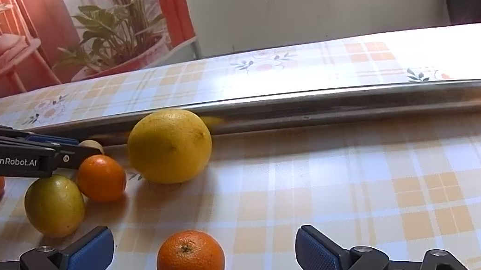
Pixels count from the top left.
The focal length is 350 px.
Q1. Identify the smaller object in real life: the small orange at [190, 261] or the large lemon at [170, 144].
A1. the small orange

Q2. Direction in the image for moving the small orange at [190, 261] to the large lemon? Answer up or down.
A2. up

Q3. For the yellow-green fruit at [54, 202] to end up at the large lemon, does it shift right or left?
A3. right

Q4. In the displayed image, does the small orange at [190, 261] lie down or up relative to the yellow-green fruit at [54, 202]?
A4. down

